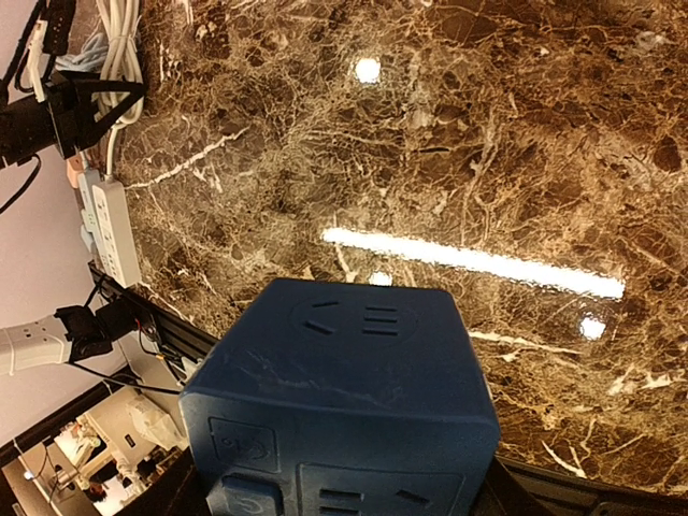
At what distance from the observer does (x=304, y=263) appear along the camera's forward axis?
28.9 centimetres

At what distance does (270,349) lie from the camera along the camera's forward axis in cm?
7.6

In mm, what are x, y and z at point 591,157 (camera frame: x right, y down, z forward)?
(127, -50, 146)

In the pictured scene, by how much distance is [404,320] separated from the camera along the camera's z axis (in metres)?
0.088

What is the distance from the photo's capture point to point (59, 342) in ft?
1.390

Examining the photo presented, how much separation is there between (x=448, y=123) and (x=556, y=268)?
0.099m

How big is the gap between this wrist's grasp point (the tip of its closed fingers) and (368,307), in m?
0.040

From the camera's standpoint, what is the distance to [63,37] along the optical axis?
0.727 feet

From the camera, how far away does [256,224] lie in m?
0.304

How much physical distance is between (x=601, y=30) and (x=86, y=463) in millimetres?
1628

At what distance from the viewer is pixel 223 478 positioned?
67 mm

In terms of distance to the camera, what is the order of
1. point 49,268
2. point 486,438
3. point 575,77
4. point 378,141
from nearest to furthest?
point 486,438
point 575,77
point 378,141
point 49,268

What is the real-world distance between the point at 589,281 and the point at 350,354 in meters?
0.166

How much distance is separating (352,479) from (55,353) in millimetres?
551

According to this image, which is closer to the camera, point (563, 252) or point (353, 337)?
point (353, 337)

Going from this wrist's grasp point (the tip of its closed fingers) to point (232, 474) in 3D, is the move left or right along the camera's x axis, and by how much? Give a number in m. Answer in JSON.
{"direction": "left", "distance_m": 0.022}

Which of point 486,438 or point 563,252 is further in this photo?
point 563,252

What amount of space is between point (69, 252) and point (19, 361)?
13.46 inches

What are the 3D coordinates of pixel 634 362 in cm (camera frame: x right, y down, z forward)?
(18.0, 6.2, 16.4)

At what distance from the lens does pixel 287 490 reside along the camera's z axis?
0.214 ft

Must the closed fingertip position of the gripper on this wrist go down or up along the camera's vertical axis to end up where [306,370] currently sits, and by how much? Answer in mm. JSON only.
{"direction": "up", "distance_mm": 30}

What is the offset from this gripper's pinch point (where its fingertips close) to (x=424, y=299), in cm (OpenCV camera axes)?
(2.4, -4.1, 0.6)

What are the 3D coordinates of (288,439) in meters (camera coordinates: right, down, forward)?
(-0.008, 0.033, 0.061)

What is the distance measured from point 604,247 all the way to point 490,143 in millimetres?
83

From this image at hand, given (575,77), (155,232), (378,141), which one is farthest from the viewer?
(155,232)

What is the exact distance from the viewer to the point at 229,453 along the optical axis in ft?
0.212

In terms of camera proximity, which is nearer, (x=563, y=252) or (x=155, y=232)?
(x=563, y=252)
